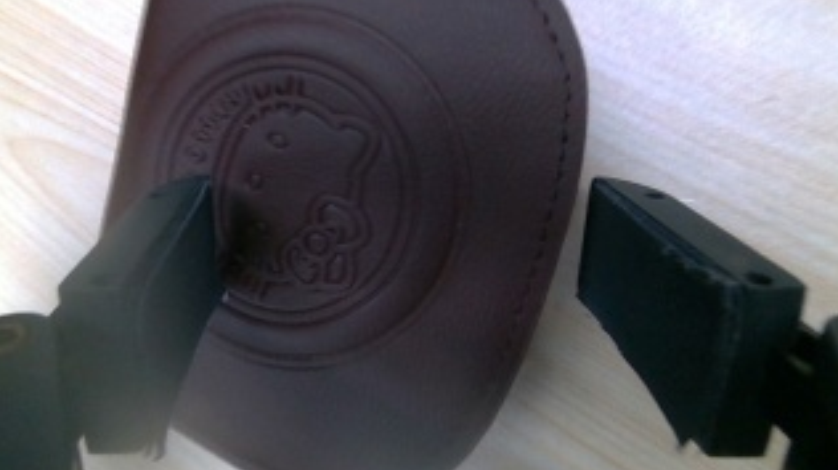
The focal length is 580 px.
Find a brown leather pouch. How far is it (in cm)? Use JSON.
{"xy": [361, 75], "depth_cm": 9.6}
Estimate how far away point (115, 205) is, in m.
0.11
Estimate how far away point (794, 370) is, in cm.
6.3
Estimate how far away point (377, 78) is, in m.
0.10
